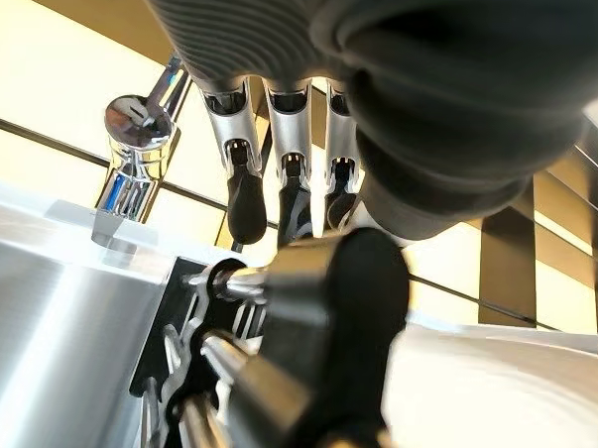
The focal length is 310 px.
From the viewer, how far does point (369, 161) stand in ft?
0.234

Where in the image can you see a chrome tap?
(132, 145)

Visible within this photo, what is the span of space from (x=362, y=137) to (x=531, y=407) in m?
0.256

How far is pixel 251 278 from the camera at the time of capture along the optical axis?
0.092 m

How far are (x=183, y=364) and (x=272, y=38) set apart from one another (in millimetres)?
101

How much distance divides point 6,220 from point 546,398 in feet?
1.440

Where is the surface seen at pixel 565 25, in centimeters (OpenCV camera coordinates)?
(3.6, -2.7, 4.2)

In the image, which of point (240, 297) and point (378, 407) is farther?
point (240, 297)

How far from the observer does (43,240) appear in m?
0.263

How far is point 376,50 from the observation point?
0.054m

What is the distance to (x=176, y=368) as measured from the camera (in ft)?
0.381

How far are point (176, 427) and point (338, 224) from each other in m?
0.103

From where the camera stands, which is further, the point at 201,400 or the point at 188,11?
the point at 201,400

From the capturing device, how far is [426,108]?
55mm

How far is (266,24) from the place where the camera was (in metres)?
0.071

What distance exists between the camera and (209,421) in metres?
0.090

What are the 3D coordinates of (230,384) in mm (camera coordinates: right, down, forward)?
(-15, 34, 65)
